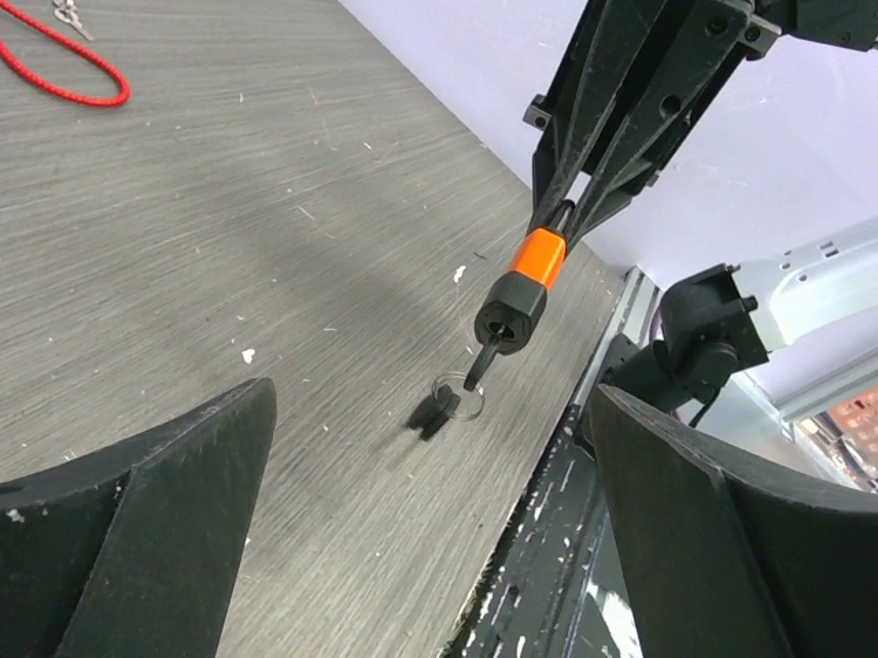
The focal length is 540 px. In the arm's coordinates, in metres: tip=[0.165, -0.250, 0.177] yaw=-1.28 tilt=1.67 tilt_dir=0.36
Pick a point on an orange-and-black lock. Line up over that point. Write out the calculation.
Orange-and-black lock: pixel (508, 318)
Spot straight below the gripper: (242, 583)
Offset right in the picture ≈ 0.037 m
Offset up in the picture ≈ 0.056 m
Picture right, in the arm's axes = (cos(yaw), sin(yaw)) = (cos(-1.28), sin(-1.28)) = (0.287, -0.958)
Picture up, in the arm's axes = (-sin(yaw), cos(yaw)) = (0.958, 0.287)
Move = offset right · picture right + offset up · picture up = 0.037 · (0.287, -0.958) + 0.056 · (0.958, 0.287) = (0.064, -0.019) m
New position = tip + move = (0.165, -0.250) + (0.064, -0.019) = (0.229, -0.269) m
Distance to move = √(0.064² + (-0.019)²) = 0.067 m
Lined up before moving (within 0.02 m)? 0.067 ≥ 0.02, so no
